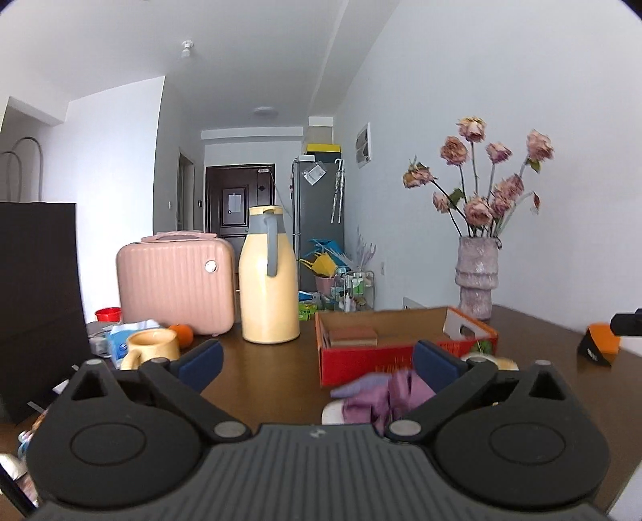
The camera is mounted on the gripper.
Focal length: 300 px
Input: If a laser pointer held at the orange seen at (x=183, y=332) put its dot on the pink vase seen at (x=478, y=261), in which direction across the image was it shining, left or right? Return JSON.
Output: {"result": "right"}
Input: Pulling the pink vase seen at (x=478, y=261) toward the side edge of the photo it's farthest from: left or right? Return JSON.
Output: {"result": "left"}
